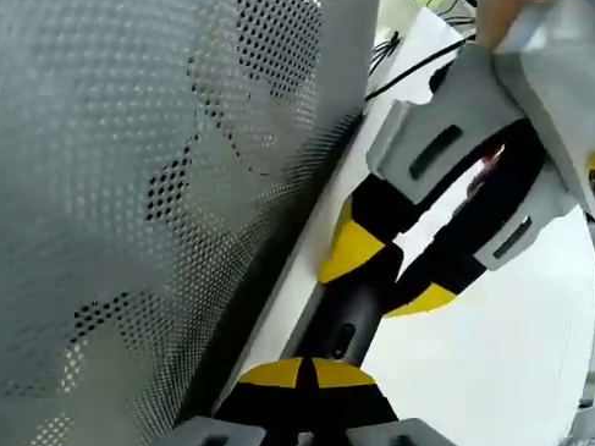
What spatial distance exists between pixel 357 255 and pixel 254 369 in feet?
0.22

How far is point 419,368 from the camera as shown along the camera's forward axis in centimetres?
15.2

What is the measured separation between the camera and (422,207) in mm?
100

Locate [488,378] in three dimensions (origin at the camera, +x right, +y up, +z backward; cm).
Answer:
(19.0, -15.1, -16.8)

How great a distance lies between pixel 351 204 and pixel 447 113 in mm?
55

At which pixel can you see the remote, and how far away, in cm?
(346, 315), 13.3 cm

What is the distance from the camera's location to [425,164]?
0.287 feet

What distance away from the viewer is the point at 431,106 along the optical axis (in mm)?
74

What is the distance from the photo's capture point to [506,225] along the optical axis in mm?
89

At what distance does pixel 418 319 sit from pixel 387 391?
0.186ft

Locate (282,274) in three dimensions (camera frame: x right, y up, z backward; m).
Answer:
(-0.009, -0.030, -0.151)

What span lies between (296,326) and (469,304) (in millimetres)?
158

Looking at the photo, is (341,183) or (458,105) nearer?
(458,105)

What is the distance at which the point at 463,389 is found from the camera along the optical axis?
6.19 inches

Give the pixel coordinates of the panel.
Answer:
(126, 193)

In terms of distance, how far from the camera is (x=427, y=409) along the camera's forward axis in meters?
0.14

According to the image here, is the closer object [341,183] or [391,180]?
[391,180]

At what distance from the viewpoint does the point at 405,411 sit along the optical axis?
0.456 feet

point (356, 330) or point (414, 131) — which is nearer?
point (414, 131)
